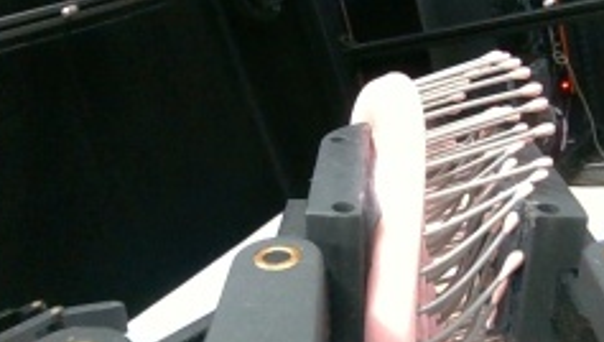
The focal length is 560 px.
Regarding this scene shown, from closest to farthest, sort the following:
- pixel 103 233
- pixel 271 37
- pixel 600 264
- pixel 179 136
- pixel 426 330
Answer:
pixel 600 264 < pixel 426 330 < pixel 103 233 < pixel 179 136 < pixel 271 37

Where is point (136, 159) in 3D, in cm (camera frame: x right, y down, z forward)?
(-37.6, -2.7, 134.5)

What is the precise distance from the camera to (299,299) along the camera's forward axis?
0.210 feet

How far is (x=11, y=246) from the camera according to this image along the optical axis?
1.19 m

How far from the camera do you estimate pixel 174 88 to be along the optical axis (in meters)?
1.40

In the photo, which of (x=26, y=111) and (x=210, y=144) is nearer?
(x=26, y=111)

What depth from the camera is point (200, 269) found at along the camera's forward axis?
1.46 m

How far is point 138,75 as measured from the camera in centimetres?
134.6

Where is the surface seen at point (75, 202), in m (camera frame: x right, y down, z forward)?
(-0.478, 0.067, 1.261)

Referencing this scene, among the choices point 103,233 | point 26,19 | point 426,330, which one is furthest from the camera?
point 103,233

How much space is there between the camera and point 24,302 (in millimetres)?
1202

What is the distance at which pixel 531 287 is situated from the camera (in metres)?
0.08

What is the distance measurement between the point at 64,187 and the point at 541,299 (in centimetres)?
128.4

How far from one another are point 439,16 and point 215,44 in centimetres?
66.1

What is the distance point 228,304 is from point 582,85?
217.8 centimetres

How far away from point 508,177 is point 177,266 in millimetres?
1390

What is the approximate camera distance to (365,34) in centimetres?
159.2

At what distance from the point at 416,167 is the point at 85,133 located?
4.206ft

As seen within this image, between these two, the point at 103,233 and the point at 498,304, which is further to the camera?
the point at 103,233

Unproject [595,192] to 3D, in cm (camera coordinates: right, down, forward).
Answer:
(28.6, 2.2, 50.9)

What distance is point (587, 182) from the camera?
185.8 centimetres

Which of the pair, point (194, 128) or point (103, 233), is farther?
point (194, 128)
